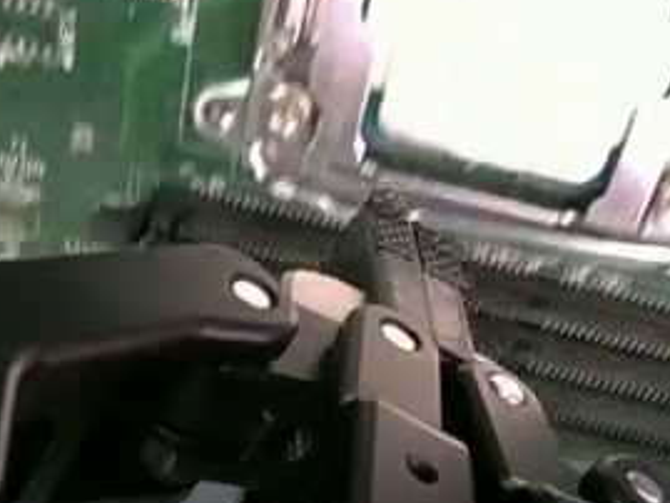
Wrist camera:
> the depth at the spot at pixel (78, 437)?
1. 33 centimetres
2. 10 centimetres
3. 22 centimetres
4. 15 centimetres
2. 10 centimetres
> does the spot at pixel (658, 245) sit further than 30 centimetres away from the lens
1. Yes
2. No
2. No
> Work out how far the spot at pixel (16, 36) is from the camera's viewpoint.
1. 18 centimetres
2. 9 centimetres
1. 18 centimetres
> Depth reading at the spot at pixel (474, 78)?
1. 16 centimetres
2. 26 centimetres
1. 16 centimetres
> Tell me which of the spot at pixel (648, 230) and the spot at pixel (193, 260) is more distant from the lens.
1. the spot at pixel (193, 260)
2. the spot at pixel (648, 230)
2. the spot at pixel (648, 230)
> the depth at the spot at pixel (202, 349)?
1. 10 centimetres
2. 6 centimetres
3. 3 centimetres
1. 10 centimetres
